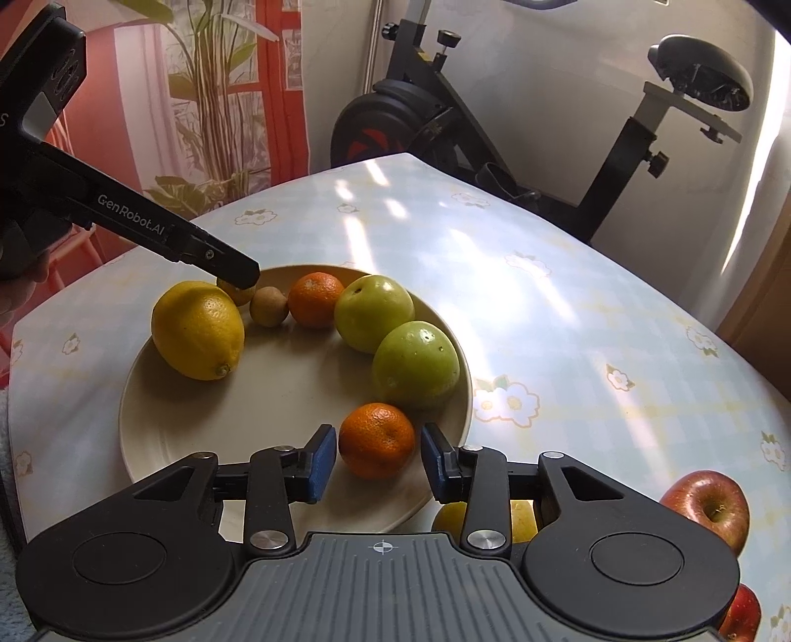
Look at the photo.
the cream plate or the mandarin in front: The mandarin
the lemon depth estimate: 7.0 inches
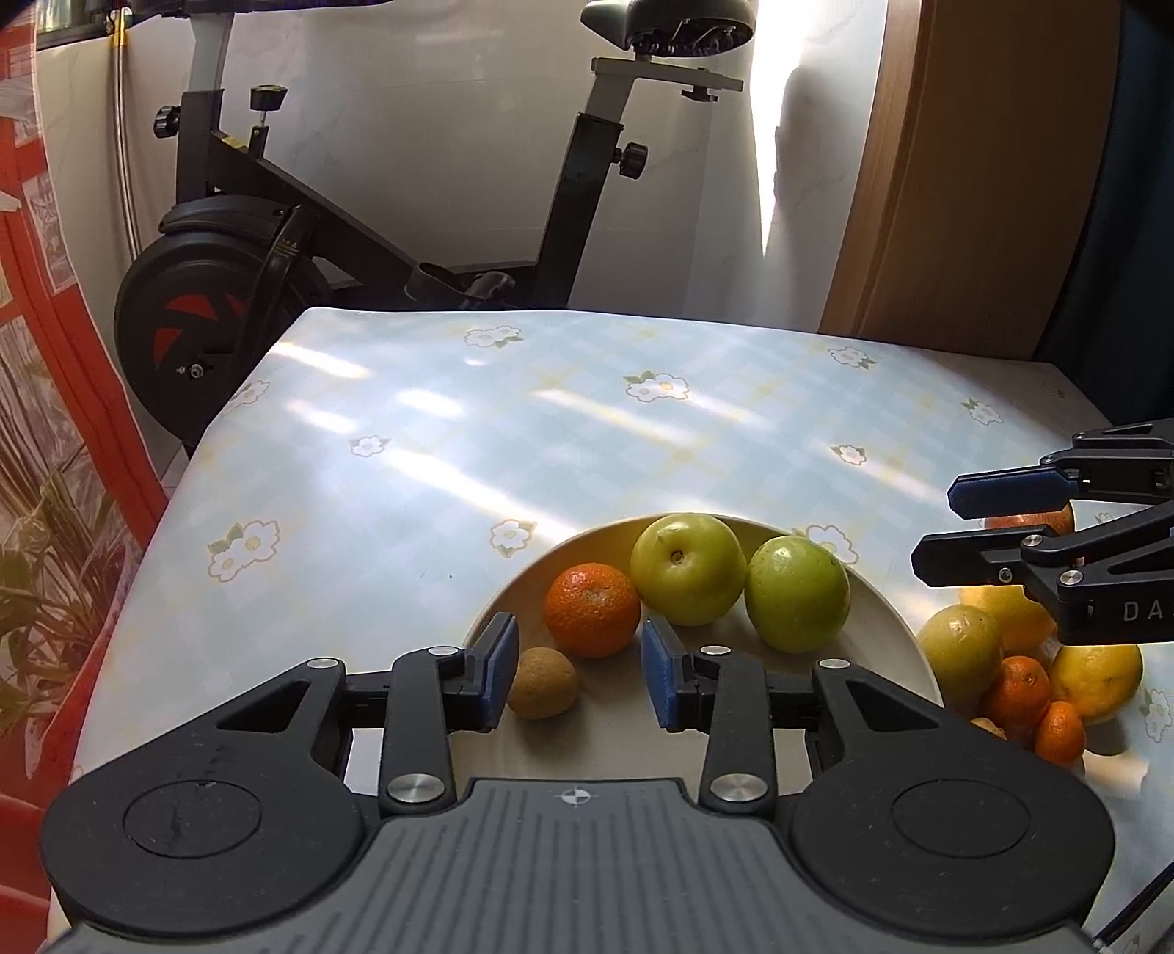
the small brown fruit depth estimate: 7.4 inches
